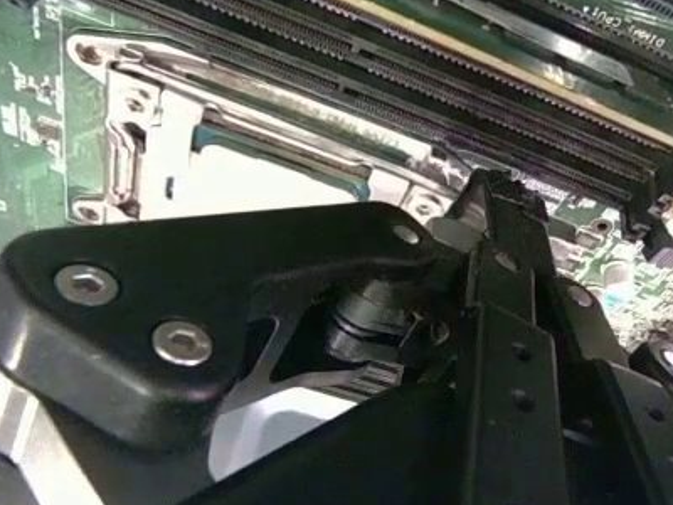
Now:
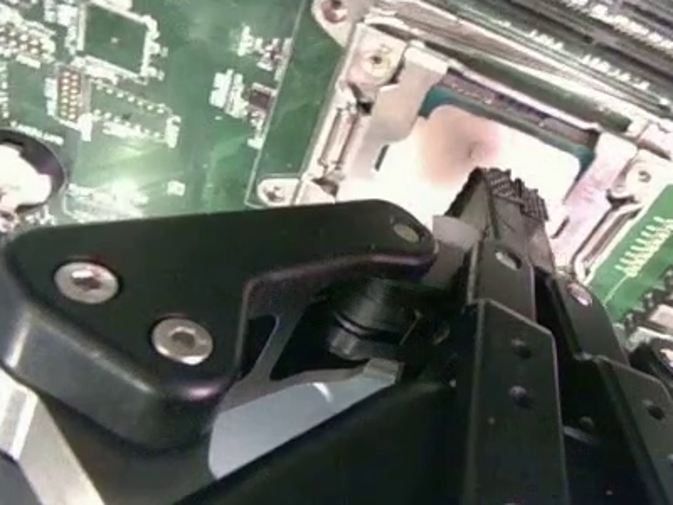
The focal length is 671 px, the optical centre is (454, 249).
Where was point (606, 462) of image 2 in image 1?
on the gripper
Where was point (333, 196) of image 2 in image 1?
[137, 219]
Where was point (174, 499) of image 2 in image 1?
on the gripper
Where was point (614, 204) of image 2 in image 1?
hidden
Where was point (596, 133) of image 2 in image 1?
[371, 169]
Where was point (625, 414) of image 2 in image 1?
on the gripper
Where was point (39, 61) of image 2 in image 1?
out of view
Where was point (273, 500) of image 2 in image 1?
on the gripper
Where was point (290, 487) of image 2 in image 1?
on the gripper
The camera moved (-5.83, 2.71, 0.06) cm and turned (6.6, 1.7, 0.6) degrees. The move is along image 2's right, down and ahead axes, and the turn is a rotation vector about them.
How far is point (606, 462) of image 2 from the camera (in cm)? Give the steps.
Match in image 1: it moves with the camera, so can't triangulate
Estimated depth ≈ 8.7 cm
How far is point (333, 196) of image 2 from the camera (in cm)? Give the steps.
Match in image 1: (137, 219)
Lens distortion: small
With the camera's turn undone = (137, 219) rotated by (-6.6, -1.7, -0.6) degrees = (112, 300)
Shift in x = 112 - 333 = -221 px
Pixels from centre = 112 - 454 = -342 px
Depth = (focal length · move right - pixels from centre · move ahead) / shift = (671 · (-5.83) - (-342) · 0.06) / (-221) = (-3911.93 - (-20.52)) / (-221) = -3891.41 / (-221) = 17.6 cm
